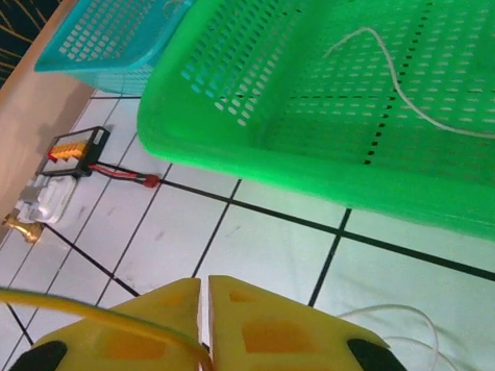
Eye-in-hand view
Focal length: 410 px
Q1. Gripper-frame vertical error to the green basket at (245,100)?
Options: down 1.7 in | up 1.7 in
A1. down 1.7 in

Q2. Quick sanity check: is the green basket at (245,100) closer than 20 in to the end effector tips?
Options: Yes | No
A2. Yes

